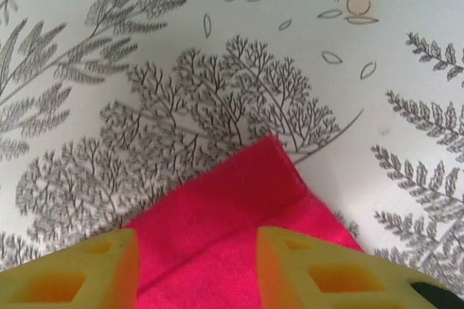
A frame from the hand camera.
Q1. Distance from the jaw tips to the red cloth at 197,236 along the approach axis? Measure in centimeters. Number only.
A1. 2.0

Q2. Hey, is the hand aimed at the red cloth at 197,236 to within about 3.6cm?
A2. yes

